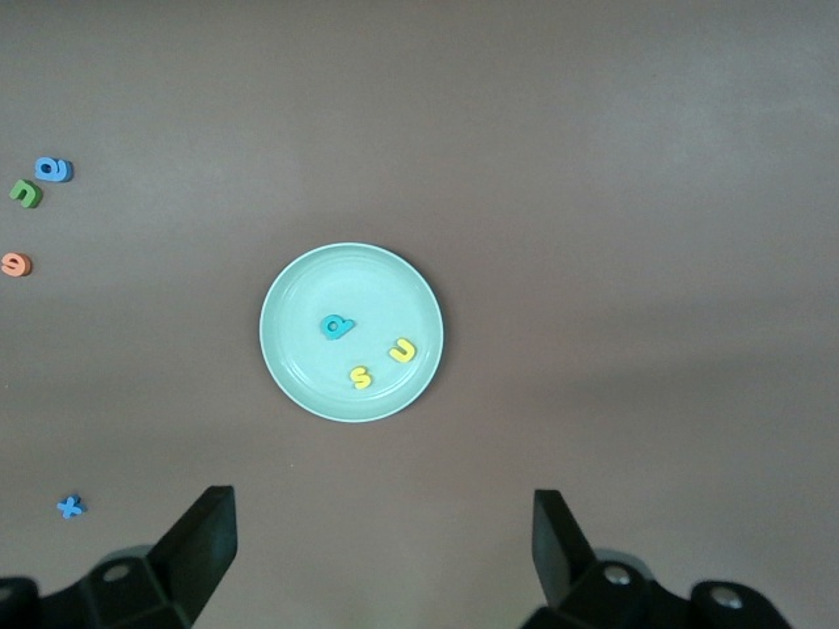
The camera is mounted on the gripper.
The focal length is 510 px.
How far do the arm's fingertips sit from the blue plate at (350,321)? Roughly is fine.
Answer: 409 mm.
